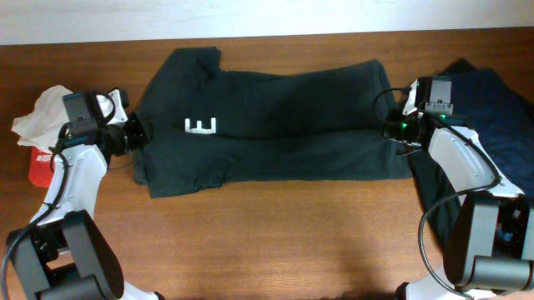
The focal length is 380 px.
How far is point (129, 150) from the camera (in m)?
0.802
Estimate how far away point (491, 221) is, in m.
0.454
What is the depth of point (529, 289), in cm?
46.7
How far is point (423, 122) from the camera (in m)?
0.655
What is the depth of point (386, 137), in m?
0.820
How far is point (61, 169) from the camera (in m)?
0.557
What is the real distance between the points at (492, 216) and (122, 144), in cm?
63.3
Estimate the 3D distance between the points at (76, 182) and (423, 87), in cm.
61.2
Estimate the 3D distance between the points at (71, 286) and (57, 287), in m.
0.016
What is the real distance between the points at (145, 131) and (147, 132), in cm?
0.4
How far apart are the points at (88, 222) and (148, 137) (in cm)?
34.2
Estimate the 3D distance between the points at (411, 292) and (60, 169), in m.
0.610
